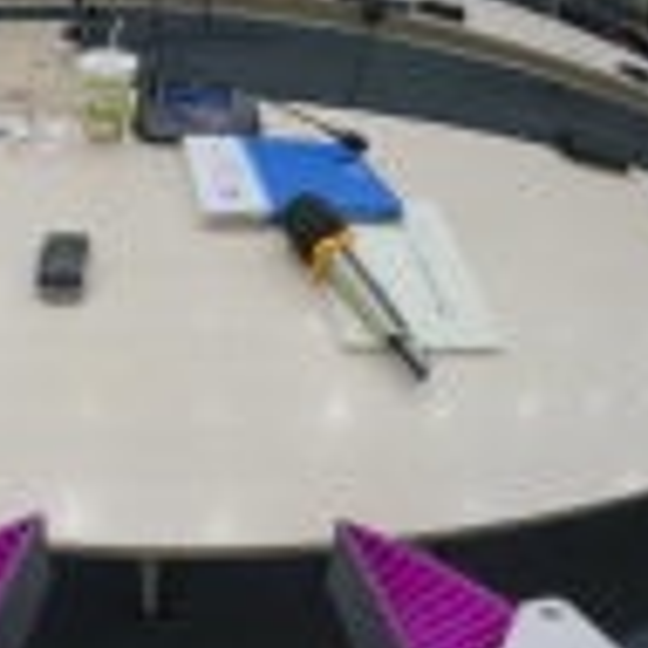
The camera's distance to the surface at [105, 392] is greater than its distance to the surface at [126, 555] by 8.4 cm.
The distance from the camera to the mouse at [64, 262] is 60.1 cm.
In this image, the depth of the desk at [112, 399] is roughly 53.4 cm.
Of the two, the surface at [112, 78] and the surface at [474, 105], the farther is the surface at [474, 105].
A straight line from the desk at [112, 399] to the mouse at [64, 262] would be 17.4 cm long.
